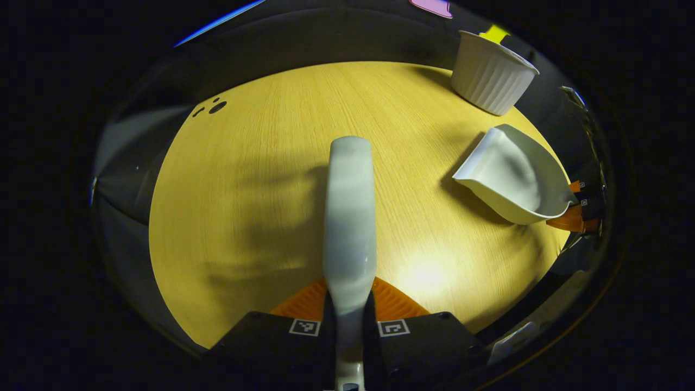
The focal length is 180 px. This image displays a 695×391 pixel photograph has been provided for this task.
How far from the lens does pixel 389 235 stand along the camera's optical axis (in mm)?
174

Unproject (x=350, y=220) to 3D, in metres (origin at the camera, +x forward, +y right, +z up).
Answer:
(0.108, 0.002, -0.016)

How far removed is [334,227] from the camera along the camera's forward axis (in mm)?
108

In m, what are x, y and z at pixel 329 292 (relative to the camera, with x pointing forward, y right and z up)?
(0.109, -0.013, -0.078)

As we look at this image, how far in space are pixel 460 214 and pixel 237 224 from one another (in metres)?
0.275

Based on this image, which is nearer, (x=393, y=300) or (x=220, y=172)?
(x=393, y=300)

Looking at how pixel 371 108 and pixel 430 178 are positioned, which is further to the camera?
pixel 371 108

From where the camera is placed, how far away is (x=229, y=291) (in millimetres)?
144

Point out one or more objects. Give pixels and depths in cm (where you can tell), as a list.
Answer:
- garbage bin [491,73]
- white dustpan [510,176]
- yellow wooden desktop [255,180]: 20.6 cm
- small white broom [351,212]: 11.0 cm

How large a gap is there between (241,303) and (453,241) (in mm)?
260

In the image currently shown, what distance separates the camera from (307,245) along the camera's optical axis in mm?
173

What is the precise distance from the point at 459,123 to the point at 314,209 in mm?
312

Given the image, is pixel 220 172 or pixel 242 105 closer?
pixel 220 172

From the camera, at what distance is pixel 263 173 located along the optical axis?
21.0 cm

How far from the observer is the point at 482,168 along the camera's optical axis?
0.663 ft

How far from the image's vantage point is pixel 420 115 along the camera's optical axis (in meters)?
0.254

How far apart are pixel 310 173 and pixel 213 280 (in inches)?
8.16

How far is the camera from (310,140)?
0.756 feet
